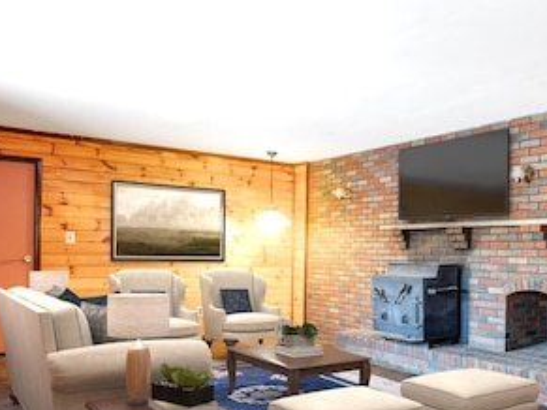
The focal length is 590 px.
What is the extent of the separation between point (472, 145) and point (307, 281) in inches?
131

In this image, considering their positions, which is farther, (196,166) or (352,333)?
(196,166)

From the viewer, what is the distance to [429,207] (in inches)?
234

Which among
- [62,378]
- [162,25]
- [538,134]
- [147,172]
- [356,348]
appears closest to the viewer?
[62,378]

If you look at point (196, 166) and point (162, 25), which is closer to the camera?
point (162, 25)

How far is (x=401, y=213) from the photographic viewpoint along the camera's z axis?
634 cm

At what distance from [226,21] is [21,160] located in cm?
417

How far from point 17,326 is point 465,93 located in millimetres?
3430

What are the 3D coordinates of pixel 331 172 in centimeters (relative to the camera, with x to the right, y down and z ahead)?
(79, -42, 771)

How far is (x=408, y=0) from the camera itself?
2993 mm

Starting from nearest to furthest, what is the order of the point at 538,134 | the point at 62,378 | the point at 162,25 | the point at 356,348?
the point at 62,378 < the point at 162,25 < the point at 538,134 < the point at 356,348

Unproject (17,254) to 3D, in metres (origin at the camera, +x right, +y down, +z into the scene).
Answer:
(-2.59, 0.55, 6.75)

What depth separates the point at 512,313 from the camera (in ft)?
16.7

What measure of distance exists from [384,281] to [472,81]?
2.43 meters

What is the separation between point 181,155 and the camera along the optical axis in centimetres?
768

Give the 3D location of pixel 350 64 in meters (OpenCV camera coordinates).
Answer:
(0.54, -0.93, 4.05)

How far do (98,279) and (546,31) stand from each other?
5577mm

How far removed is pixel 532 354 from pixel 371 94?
8.69 feet

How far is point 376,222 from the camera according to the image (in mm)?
6798

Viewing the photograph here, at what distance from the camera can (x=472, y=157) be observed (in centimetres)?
553

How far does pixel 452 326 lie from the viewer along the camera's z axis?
215 inches

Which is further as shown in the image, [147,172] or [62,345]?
[147,172]

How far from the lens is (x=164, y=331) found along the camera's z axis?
2.50 meters
